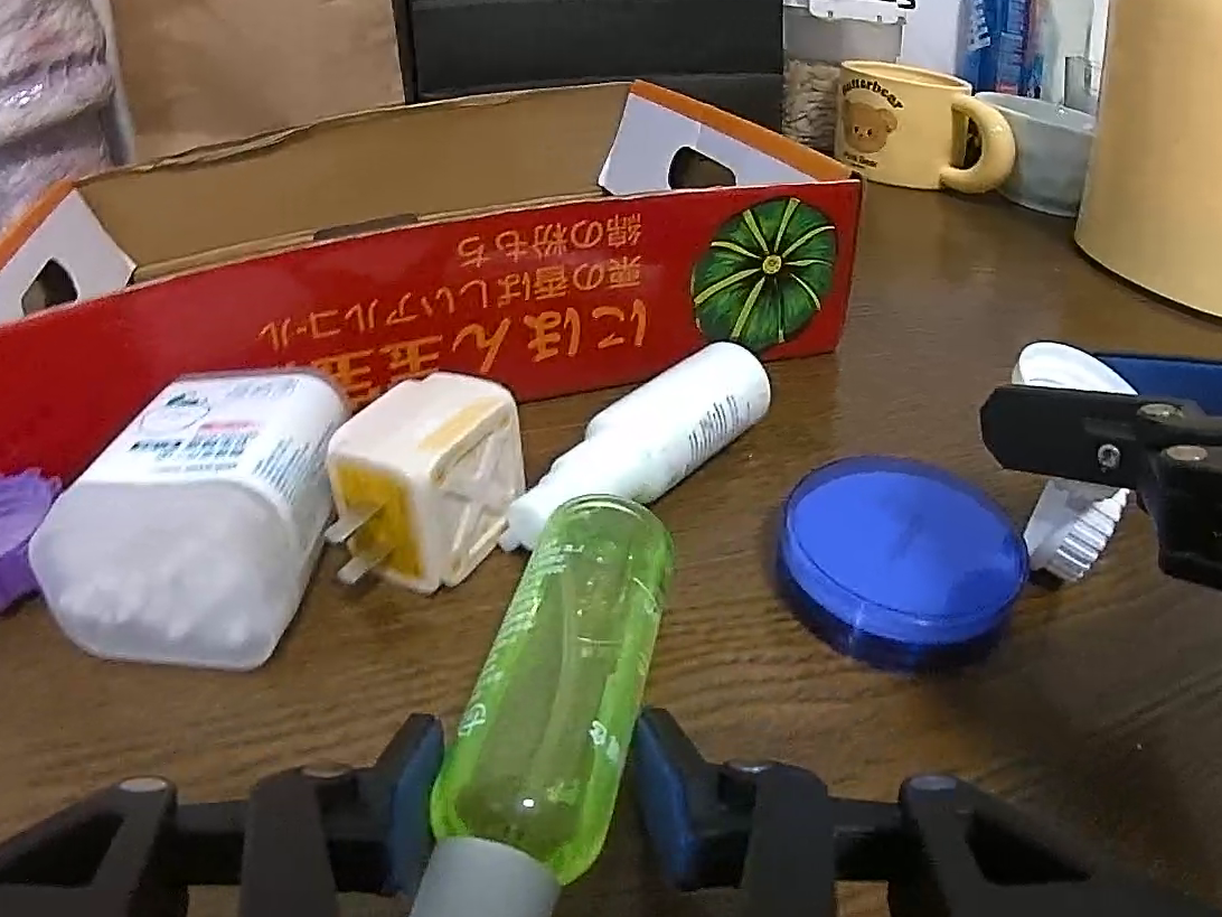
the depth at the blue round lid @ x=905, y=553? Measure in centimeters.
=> Roughly 20cm.
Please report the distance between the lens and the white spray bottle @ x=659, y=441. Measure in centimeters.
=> Roughly 22cm.
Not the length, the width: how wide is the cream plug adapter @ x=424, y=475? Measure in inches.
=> Roughly 2in.
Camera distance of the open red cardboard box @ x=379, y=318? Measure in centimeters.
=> Roughly 25cm.
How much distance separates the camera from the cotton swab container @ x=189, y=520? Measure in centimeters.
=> Roughly 18cm.
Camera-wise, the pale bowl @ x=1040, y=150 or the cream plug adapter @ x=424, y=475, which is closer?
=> The cream plug adapter.
